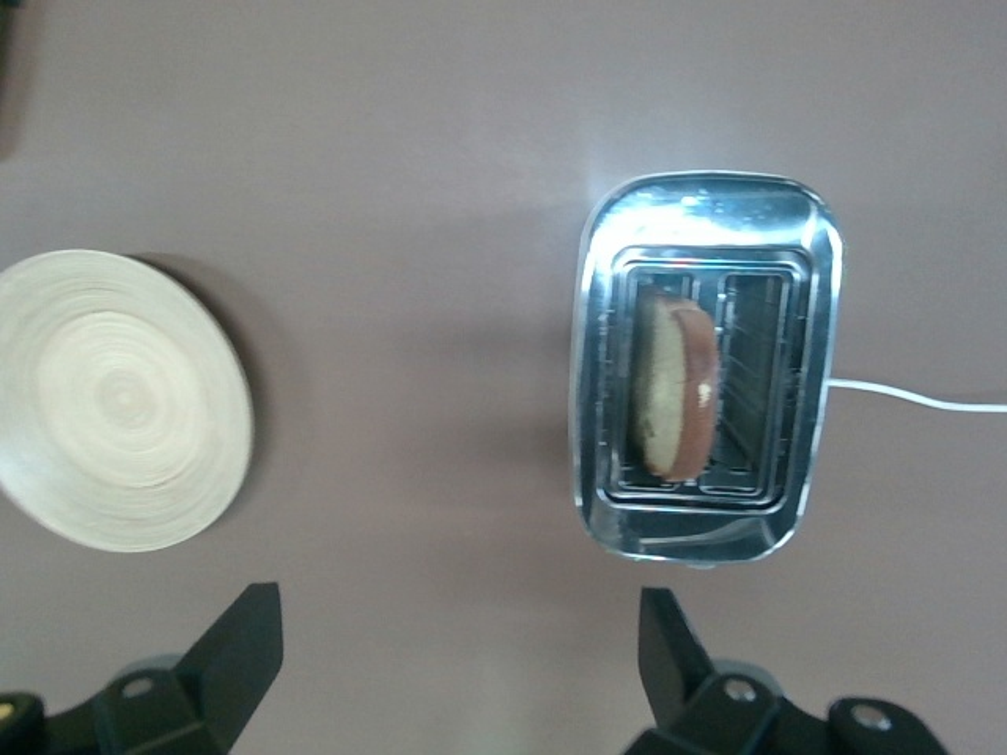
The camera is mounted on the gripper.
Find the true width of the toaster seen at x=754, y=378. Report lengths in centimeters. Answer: 15.5
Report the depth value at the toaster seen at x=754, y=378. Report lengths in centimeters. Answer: 40.7
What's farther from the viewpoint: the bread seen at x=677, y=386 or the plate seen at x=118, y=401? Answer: plate
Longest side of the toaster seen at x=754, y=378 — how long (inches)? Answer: 9.7
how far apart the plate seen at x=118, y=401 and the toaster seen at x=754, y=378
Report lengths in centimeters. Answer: 60.2
